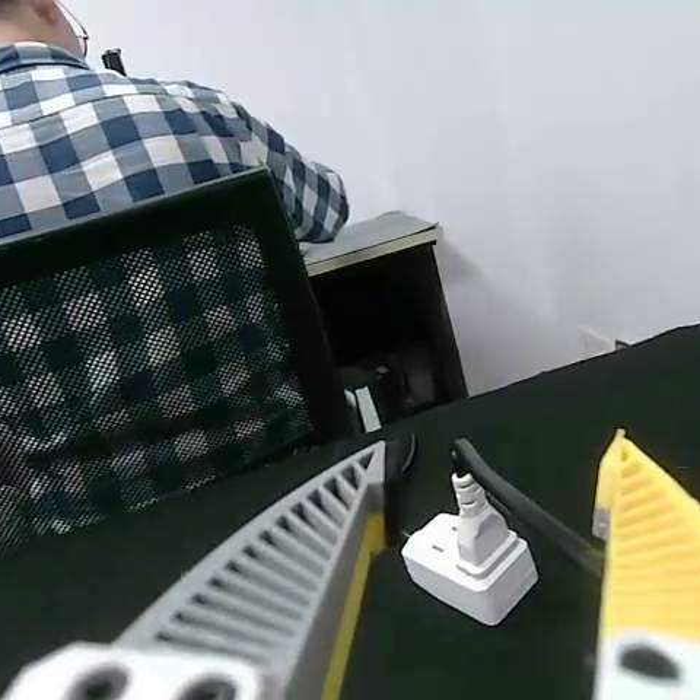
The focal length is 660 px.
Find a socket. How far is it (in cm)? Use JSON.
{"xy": [465, 575], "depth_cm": 23.6}
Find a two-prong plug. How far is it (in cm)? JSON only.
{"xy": [474, 528], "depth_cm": 22.9}
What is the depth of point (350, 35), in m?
1.545
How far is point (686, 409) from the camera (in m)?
0.348
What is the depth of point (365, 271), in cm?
153.7
